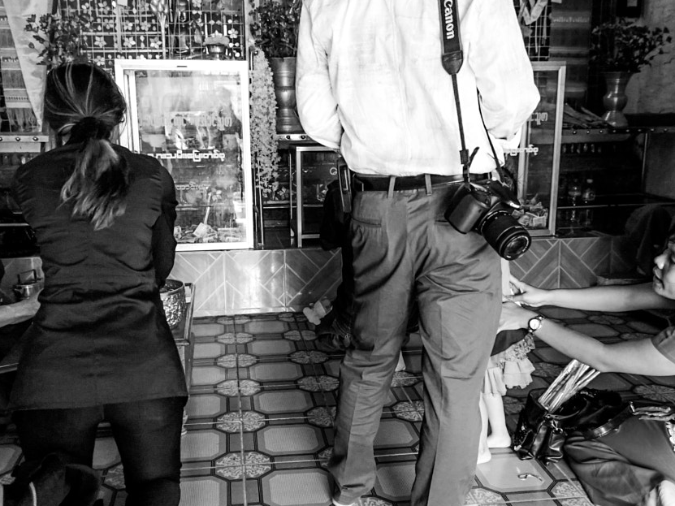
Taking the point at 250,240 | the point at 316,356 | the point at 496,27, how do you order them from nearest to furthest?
the point at 496,27, the point at 316,356, the point at 250,240

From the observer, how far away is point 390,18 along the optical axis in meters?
2.19

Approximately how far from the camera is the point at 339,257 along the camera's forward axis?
512 centimetres

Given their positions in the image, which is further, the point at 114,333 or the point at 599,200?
the point at 599,200

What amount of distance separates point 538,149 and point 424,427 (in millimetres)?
3847

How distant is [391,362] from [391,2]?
3.92ft

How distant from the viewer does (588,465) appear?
274 centimetres

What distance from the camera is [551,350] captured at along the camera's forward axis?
429 cm

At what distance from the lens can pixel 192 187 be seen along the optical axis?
512cm

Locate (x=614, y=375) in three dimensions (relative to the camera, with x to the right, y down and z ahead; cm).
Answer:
(161, 71, 393)

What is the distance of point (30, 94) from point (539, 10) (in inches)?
202

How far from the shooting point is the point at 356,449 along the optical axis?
2.55m

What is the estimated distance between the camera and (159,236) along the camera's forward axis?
2.39 metres

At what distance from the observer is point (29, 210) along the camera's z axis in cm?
220

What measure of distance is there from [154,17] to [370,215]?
5166mm

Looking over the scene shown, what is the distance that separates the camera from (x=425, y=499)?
7.34 ft

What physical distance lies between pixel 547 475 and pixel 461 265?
50.8 inches

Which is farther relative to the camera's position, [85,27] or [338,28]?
[85,27]

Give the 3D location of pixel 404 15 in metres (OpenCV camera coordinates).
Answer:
(0.22, -0.74, 2.15)

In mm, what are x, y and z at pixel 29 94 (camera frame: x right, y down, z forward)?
(-2858, -1472, 6455)

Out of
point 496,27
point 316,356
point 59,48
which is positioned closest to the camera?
point 496,27

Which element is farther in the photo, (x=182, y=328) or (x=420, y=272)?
(x=182, y=328)

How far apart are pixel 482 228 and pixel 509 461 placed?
144 centimetres
